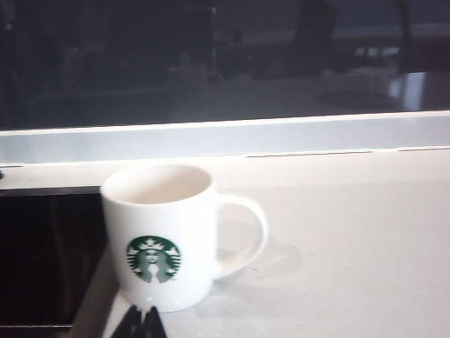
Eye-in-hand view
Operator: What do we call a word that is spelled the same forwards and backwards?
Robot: A word that reads the same in both directions is called a palindrome.
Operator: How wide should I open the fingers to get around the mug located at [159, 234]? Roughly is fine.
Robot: 0.12 metres
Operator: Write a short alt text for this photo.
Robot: A white Starbucks mug stands on a pale surface in front of a dark glossy panel.
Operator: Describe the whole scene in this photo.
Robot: A white mug with a green logo stands on a pale, smooth surface beside a dark area, with its handle pointing right. Behind it is a dark, reflective panel with a light border along its bottom edge. The black tips of a gripper show at the bottom of the view.
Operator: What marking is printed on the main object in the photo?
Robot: A round green and white Starbucks logo
